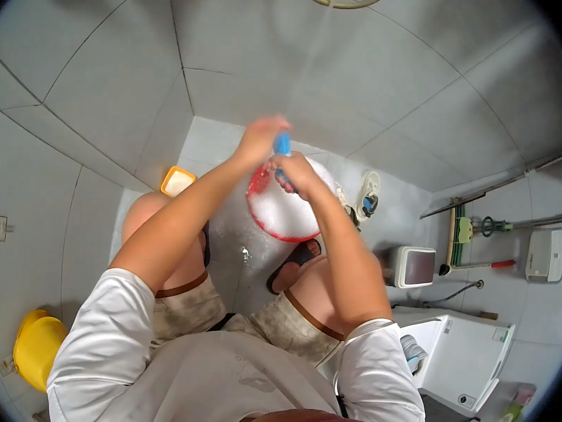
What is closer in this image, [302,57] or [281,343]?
[281,343]

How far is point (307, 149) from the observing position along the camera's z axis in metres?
1.047

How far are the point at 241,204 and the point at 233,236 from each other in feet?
0.457

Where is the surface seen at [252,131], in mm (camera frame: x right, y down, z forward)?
(-53, -151, 392)

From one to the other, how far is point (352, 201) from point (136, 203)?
36.65 inches

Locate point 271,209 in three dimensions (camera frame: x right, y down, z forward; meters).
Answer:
(-0.037, -0.005, 0.810)

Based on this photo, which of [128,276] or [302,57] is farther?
[302,57]

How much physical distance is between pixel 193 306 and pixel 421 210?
1.268m

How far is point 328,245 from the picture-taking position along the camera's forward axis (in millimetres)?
386

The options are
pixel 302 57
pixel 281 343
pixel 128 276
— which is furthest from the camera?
pixel 302 57

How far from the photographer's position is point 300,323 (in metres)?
0.436

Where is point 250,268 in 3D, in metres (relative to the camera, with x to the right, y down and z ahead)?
(-0.127, 0.240, 0.879)

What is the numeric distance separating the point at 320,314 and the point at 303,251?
45.4 cm

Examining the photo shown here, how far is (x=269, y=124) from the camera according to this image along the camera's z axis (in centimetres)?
41.2

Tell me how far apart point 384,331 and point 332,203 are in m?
0.242

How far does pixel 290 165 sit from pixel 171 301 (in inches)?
13.97

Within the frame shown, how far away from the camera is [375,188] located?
3.143 feet

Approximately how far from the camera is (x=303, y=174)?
1.323 ft

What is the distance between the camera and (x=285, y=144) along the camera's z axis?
1.423ft

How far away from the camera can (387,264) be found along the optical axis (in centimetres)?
87.2

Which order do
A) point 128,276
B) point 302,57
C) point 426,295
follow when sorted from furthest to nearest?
point 426,295, point 302,57, point 128,276

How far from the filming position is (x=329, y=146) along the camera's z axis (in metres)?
1.018
